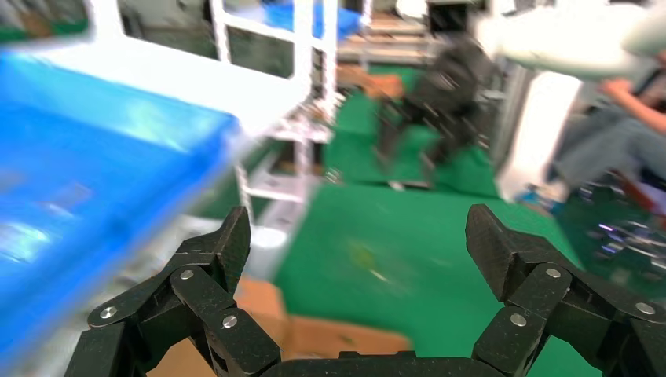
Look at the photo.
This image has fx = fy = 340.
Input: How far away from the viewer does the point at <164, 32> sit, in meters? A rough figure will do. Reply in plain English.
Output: In camera coordinates, the point at <164, 32> has a depth of 4.09 meters.
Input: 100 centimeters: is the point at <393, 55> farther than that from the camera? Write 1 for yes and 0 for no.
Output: 1
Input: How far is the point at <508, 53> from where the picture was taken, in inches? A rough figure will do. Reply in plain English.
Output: From the lens, the point at <508, 53> is about 21 inches away.
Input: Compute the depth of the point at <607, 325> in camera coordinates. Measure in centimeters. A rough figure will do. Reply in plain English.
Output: The distance from the camera to the point at <607, 325> is 9 centimeters.
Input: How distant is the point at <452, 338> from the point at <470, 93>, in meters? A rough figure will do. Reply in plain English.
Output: Measured point to point, the point at <470, 93> and the point at <452, 338> are 0.39 meters apart.
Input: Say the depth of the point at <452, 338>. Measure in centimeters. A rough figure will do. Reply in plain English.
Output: The range from the camera to the point at <452, 338> is 53 centimeters.
